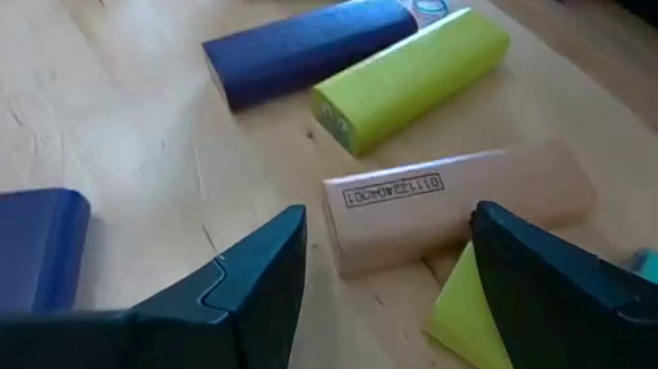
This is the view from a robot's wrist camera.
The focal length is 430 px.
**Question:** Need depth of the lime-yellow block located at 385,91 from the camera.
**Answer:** Close to 0.14 meters.

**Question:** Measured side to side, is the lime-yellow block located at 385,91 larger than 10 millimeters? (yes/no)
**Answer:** Yes.

